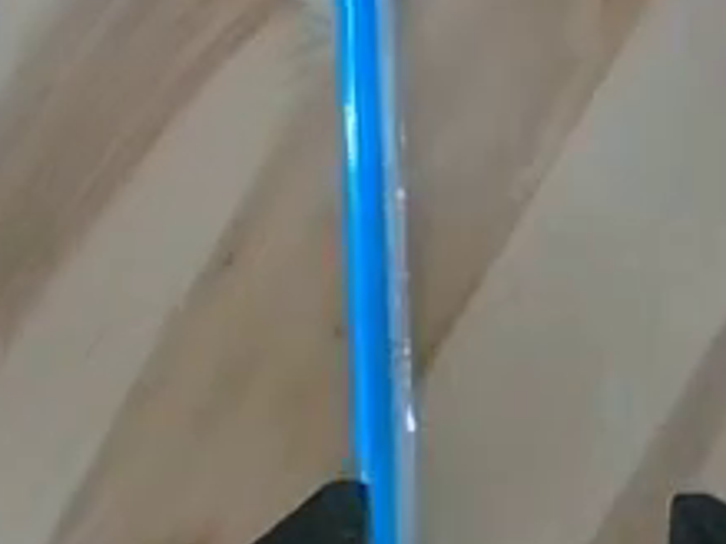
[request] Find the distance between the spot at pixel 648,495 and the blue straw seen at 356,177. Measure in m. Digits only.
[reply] 0.081
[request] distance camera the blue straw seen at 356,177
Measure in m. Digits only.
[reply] 0.188
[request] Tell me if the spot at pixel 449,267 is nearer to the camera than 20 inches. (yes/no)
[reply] yes
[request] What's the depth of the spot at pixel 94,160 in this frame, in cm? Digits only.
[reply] 18.7
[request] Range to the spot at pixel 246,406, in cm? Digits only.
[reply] 19.2
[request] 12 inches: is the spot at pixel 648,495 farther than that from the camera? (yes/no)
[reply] no
